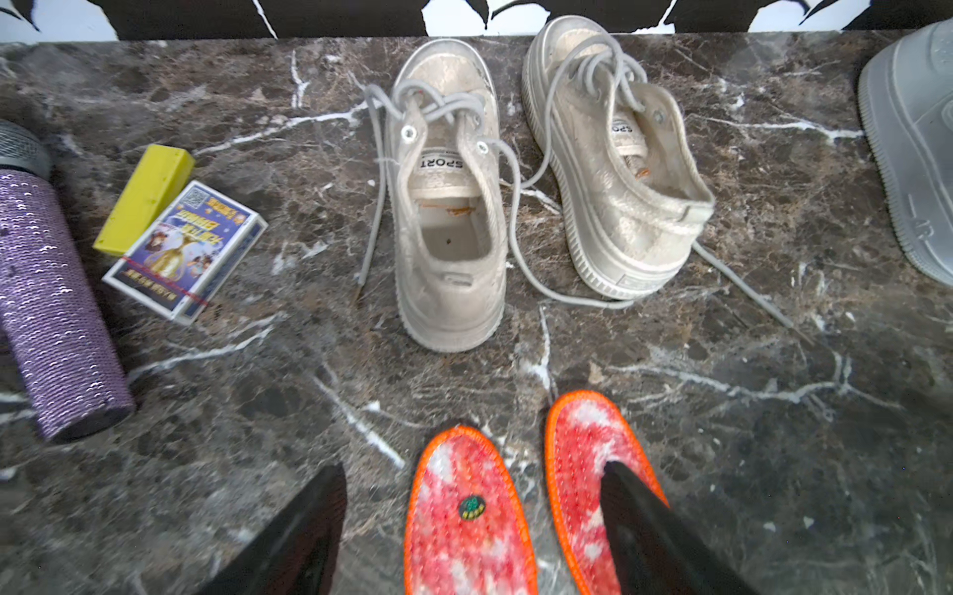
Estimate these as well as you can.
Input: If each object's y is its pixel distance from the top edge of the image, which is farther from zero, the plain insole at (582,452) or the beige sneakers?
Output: the plain insole
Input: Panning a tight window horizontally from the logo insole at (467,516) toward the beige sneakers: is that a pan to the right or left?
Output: right
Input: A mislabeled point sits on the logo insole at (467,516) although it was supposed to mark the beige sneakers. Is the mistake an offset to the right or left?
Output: left
